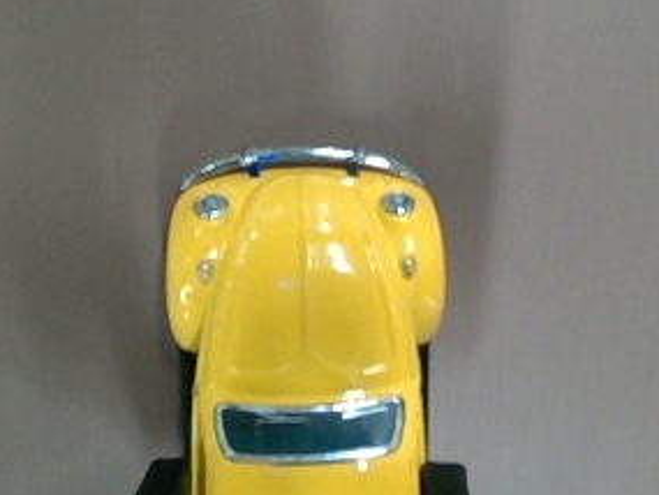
**How far is the spot at 495,375 to the car @ 301,438?**
That's roughly 49 mm.

**What distance is the spot at 602,408 from the camera at?**
I'd estimate 178 mm.

**the depth at the car @ 301,438?**
Around 144 mm.

**Estimate the distance between the camera and the spot at 167,91.**
Somewhere near 159 mm.

**How far away from the viewer does the spot at 618,320 sit?**
That's 174 mm.

